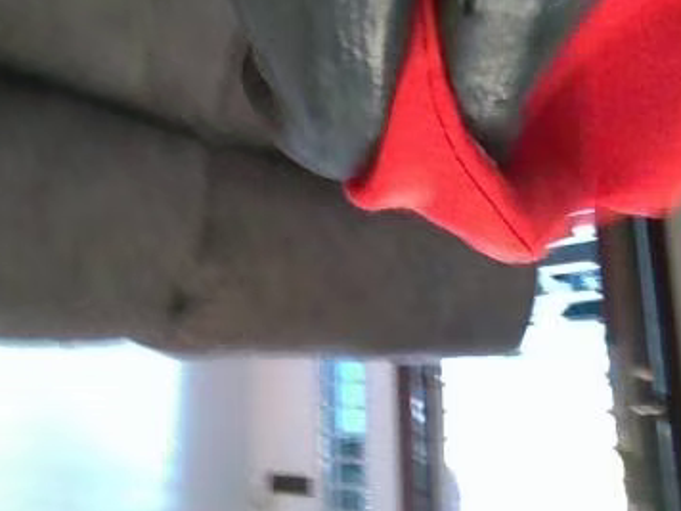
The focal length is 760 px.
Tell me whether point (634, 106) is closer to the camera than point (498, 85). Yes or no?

No.

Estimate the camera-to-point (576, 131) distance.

It's about 100 mm away.

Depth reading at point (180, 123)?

Close to 760 mm.

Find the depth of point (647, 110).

The camera is 110 mm from point (647, 110).

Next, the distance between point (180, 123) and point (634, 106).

My estimate is 691 mm.

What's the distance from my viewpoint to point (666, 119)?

Depth: 110 mm.

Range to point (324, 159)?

Somewhere near 80 mm.

